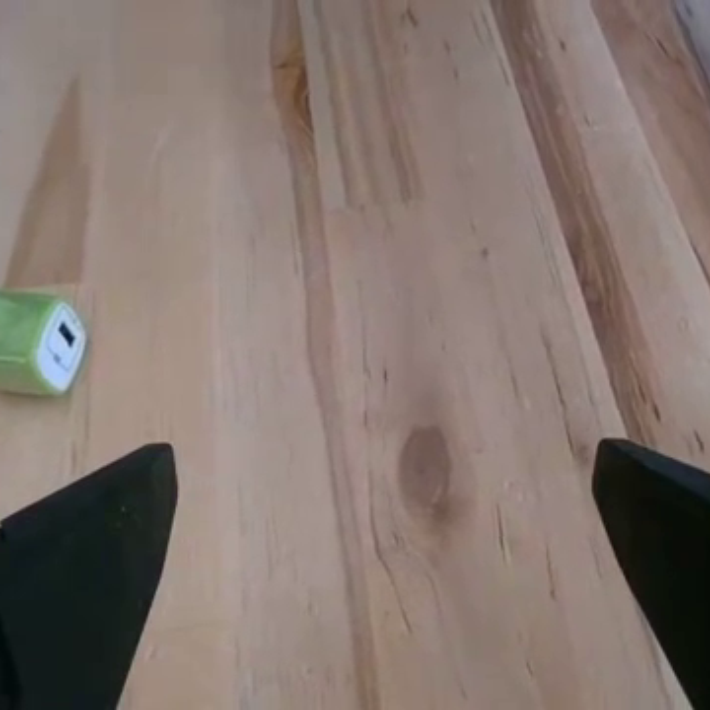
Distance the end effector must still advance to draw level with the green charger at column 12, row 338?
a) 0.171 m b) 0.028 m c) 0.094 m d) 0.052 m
c)
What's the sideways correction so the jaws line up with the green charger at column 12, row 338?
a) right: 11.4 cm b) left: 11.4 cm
b)
